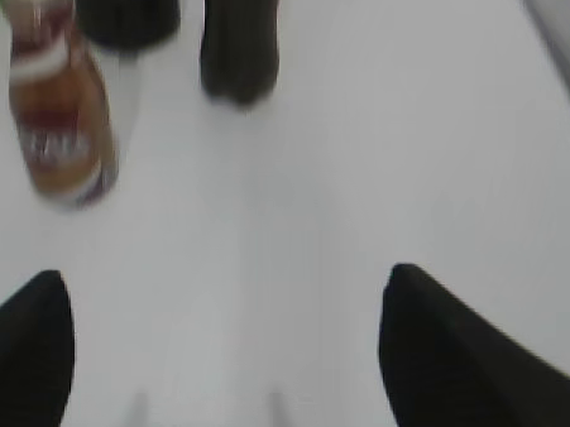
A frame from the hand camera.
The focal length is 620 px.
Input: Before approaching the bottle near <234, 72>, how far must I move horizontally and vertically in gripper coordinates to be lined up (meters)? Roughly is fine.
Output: 0.01 metres right, 0.04 metres down.
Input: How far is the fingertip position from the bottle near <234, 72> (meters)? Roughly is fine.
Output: 0.35 metres.
